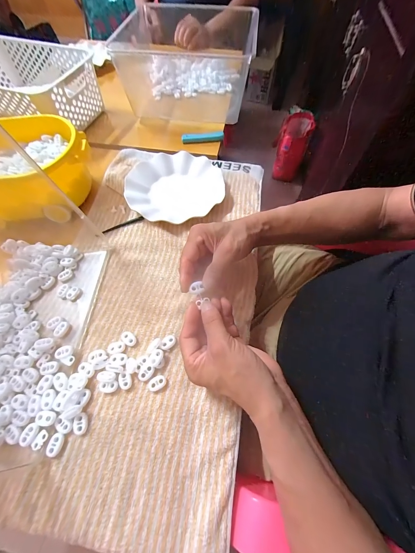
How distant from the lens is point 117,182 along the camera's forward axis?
1.521 feet

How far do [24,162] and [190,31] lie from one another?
28.05 inches

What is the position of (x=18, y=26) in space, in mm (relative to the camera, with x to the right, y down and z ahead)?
(-1355, -1795, 1659)

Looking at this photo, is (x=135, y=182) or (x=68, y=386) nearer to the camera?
(x=68, y=386)

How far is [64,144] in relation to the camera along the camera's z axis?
0.42 metres

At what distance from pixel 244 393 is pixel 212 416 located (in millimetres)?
86

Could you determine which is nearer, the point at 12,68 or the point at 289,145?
the point at 12,68

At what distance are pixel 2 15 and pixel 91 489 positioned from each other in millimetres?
2617

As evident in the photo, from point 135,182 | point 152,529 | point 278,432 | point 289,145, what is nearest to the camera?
point 278,432

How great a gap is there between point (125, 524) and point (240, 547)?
0.384 feet

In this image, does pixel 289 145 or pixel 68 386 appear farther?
pixel 289 145

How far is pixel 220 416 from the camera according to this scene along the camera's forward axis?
276 millimetres

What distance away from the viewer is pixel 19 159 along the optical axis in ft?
1.33

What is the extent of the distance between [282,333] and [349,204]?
0.22 meters

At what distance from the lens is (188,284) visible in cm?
29.2

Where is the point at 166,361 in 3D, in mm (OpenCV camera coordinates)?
(-54, 112, 305)

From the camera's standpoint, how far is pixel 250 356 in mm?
229

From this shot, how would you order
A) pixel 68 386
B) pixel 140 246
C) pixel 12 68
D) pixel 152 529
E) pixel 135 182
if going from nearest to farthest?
pixel 152 529
pixel 68 386
pixel 140 246
pixel 135 182
pixel 12 68

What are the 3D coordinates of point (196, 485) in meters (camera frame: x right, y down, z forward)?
(-0.012, 0.224, 0.248)

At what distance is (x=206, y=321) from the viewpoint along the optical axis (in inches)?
10.30

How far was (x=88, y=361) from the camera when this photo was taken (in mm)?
304

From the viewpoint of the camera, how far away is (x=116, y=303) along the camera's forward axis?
1.140 feet
